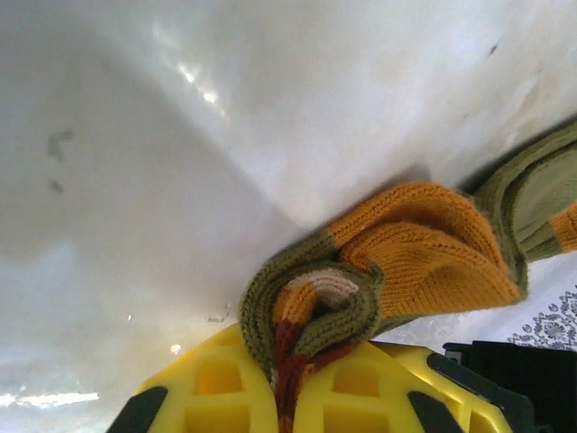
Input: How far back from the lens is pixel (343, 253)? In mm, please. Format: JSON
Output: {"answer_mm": 87}
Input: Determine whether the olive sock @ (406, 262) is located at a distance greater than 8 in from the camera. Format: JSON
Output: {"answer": false}
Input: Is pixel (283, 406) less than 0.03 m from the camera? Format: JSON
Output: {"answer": false}
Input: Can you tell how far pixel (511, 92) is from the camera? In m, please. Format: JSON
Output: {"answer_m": 0.088}
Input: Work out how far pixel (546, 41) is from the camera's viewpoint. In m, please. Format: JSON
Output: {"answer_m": 0.081}
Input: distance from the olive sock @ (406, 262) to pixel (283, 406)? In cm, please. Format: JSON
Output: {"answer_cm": 4.7}
